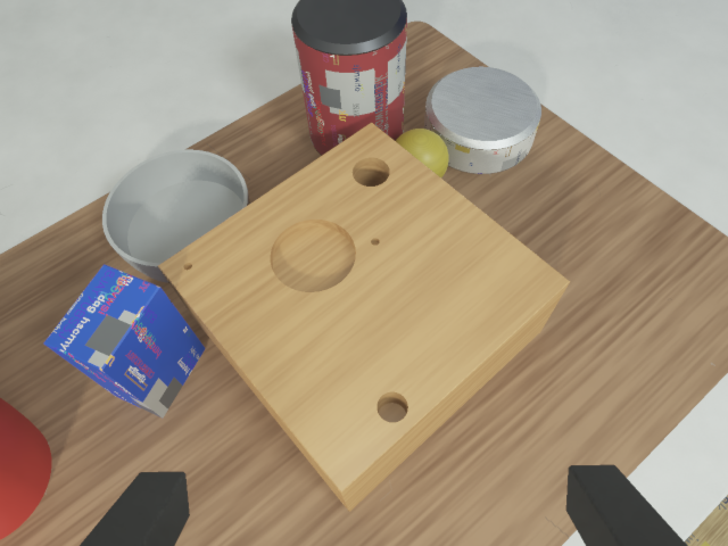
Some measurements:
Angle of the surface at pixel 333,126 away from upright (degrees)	0 degrees
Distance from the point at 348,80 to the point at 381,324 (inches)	6 inches
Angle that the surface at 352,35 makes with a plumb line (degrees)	90 degrees
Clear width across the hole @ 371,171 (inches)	1 inch
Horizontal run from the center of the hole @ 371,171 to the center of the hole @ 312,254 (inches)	3 inches
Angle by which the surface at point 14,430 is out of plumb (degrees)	3 degrees
